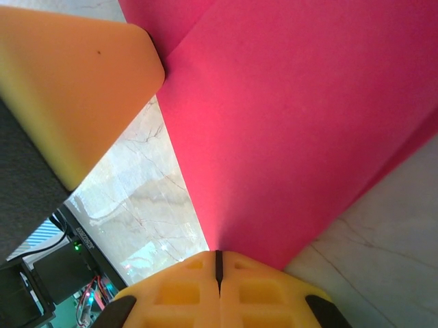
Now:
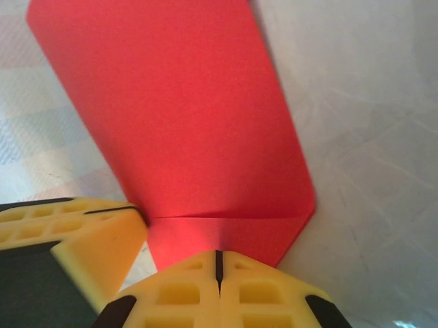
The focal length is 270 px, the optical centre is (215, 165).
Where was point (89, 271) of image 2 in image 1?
[33, 93]
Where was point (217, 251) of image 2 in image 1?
on the gripper
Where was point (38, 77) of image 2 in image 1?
out of view
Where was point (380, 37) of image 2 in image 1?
out of view
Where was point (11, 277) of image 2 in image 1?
out of view
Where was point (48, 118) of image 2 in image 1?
out of view
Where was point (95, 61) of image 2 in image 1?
out of view
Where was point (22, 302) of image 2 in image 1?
out of view
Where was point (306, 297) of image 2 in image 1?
on the gripper
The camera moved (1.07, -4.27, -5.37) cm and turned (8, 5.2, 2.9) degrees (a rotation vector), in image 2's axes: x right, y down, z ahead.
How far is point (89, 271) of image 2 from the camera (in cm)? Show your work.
Match in image 1: (33, 93)
Lens distortion: small
Without the rotation = (33, 93) rotated by (-8, -5.2, -2.9) degrees = (-2, 139)
Parallax in y = 139 - 271 = -132 px
Pixels from centre = 139 - 165 = -26 px
Depth = (focal length * move down - pixels from centre * move ahead) / parallax = (270 * (-4.27) - (-26) * (-5.37)) / (-132) = (-1152.9 - 139.62) / (-132) = -1292.52 / (-132) = 9.8 cm
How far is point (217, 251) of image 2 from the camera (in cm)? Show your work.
Match in image 1: it moves with the camera, so can't triangulate
Estimated depth ~ 8.8 cm
